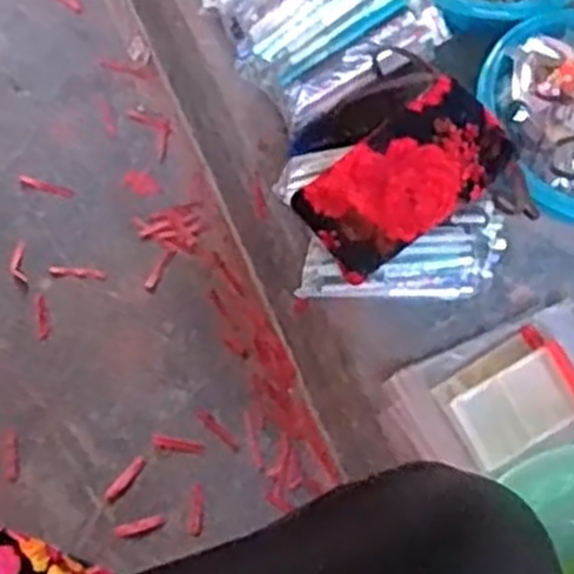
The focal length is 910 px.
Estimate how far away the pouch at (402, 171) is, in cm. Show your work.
Opposite edges: (306, 225), (477, 100)
True size ≈ 17.7 cm
Size in the image = √((477 − 306)² + (225 − 100)²) = 212 px
Distance = focal length × true size ÷ size in the image = 910 × 17.7 ÷ 212 = 76.0 cm
